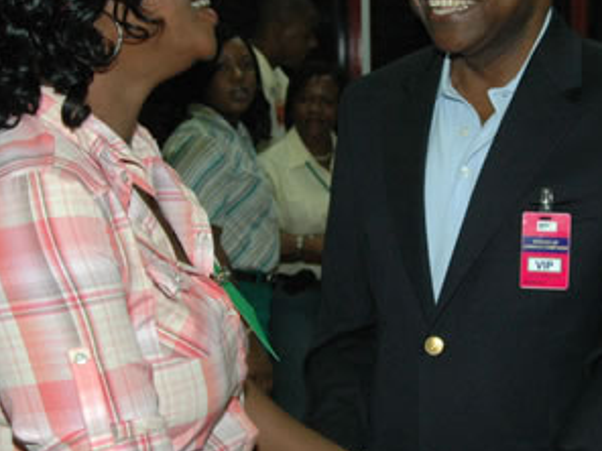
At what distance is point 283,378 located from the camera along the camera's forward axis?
373 centimetres

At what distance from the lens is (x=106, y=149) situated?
1354mm

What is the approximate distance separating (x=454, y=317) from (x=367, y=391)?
263 mm

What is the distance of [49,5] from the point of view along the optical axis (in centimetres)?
131

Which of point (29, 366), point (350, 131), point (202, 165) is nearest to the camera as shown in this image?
point (29, 366)

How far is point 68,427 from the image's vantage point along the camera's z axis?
1.18 meters

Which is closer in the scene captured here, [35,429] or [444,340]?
[35,429]

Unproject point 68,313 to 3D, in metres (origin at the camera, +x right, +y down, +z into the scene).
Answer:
(-0.24, 0.09, 1.18)

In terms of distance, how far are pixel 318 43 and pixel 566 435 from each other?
3.71 m

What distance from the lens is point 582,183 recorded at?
1.56m

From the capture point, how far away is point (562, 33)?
173 centimetres

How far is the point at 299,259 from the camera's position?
3.96 m

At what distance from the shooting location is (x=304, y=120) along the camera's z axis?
411cm

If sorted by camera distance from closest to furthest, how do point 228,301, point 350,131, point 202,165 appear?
point 228,301, point 350,131, point 202,165

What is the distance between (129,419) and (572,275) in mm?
673

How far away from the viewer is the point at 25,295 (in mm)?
1177

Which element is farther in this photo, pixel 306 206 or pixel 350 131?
pixel 306 206

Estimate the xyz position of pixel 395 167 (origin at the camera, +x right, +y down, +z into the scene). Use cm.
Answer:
(15, -9, 173)

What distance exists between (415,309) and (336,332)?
21 cm

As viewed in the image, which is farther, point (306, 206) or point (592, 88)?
point (306, 206)

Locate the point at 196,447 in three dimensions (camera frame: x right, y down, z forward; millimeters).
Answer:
(-126, 270, 1398)

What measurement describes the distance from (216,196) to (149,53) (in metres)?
2.14

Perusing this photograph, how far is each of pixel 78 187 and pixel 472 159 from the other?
71cm
